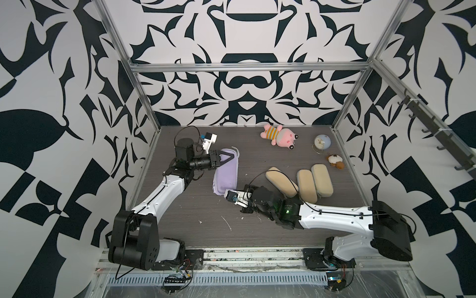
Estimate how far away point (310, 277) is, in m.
0.72
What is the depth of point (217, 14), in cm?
77.7
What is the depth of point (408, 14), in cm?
75.3
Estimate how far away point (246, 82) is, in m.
1.04
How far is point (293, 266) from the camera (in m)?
0.74
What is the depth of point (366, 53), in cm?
91.6
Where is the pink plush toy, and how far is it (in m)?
(282, 137), 1.094 m
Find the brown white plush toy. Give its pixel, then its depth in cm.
(335, 160), 103.6 cm
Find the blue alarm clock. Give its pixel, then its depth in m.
(322, 142), 1.051 m
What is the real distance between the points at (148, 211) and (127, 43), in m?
0.82
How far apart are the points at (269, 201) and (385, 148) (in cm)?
67.6
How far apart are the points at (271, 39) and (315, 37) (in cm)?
20.2
